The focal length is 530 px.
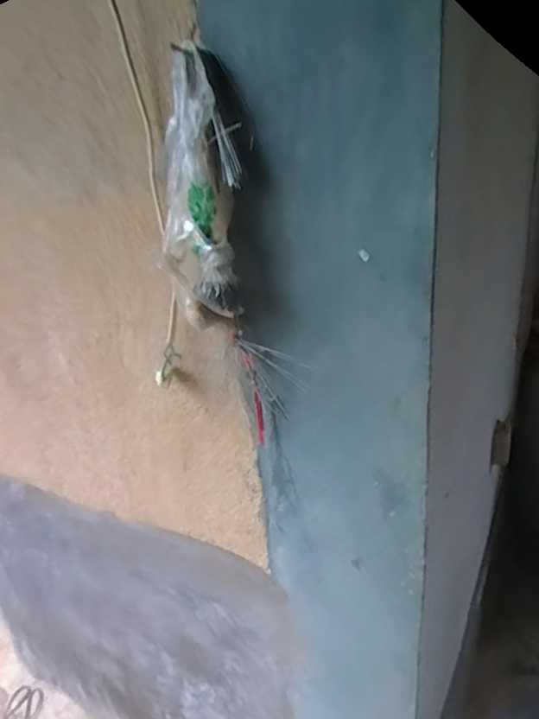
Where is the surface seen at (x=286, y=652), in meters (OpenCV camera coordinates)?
(0.031, 0.533, 0.969)

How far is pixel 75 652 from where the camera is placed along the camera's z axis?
56.82 inches

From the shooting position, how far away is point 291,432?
72.8 cm

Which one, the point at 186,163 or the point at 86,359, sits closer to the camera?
the point at 186,163

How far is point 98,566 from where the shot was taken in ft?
3.86

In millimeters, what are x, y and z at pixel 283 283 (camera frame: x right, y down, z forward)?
(17, -91, 630)

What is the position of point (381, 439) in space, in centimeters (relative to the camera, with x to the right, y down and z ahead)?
(14.1, 10.1, 67.3)

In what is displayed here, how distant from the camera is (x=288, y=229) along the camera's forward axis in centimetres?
59.7

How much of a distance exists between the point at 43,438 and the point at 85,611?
1.729ft

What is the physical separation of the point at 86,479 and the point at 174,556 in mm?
229

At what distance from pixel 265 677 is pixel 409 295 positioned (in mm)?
837

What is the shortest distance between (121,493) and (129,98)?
0.68 metres

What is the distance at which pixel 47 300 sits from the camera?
873 mm

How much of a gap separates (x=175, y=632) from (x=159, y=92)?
1.04 metres

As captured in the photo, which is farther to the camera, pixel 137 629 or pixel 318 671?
pixel 137 629

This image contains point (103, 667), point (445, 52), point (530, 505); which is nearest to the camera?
point (445, 52)

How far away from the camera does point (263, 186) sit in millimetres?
591

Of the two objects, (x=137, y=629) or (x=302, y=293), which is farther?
(x=137, y=629)

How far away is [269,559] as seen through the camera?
88.4 centimetres

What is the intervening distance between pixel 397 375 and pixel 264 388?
0.563 feet

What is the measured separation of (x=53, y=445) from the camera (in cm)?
105.1

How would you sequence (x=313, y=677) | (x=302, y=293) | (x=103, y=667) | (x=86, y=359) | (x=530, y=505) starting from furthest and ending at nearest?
(x=530, y=505), (x=103, y=667), (x=313, y=677), (x=86, y=359), (x=302, y=293)

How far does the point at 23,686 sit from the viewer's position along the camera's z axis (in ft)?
5.58
